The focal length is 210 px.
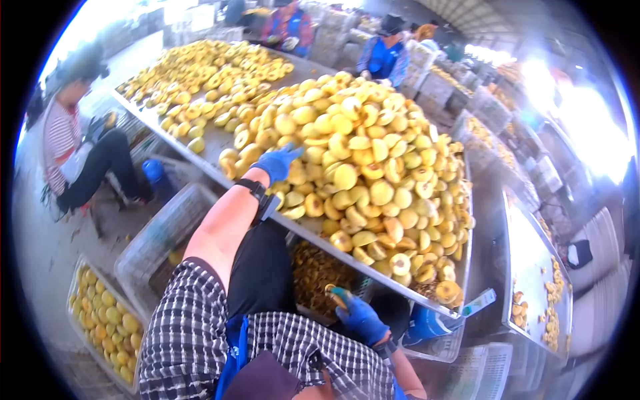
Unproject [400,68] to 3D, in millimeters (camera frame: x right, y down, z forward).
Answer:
(542, -1015, 1179)

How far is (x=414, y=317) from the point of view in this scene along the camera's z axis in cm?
69.6

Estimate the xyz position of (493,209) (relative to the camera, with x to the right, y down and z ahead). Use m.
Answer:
(1.316, 0.020, 1.212)

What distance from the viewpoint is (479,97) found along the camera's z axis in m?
1.801

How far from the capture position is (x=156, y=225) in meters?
0.601

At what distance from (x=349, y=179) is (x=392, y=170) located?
0.404 ft

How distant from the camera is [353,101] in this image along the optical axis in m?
0.558

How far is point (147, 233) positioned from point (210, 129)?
0.498m

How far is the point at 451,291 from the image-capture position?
1.623ft

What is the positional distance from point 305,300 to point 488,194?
154.0cm

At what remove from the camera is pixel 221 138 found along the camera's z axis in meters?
0.699

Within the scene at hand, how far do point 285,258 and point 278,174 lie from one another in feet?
0.732

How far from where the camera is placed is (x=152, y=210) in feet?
2.755

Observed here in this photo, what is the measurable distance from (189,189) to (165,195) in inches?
13.49

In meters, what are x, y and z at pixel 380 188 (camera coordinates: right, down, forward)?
(0.151, -0.052, 0.559)

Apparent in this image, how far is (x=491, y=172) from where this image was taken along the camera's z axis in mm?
1179

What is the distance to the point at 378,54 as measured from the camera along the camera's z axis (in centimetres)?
121.6

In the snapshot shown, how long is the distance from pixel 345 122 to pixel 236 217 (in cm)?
40.0
